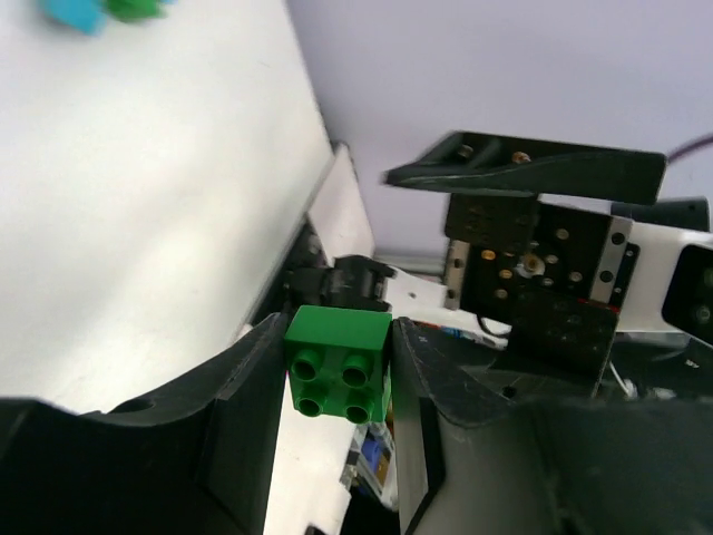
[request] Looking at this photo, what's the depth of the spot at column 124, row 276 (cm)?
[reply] Roughly 37.3 centimeters from the viewpoint.
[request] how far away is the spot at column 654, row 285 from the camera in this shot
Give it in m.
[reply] I'd say 0.231 meters.
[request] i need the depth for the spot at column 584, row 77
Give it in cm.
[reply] 58.3 centimeters, roughly.
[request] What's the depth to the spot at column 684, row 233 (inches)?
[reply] Approximately 9.2 inches.
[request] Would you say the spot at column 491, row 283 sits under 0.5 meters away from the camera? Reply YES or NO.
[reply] YES
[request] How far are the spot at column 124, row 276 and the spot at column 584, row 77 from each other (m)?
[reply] Roughly 0.614 meters.
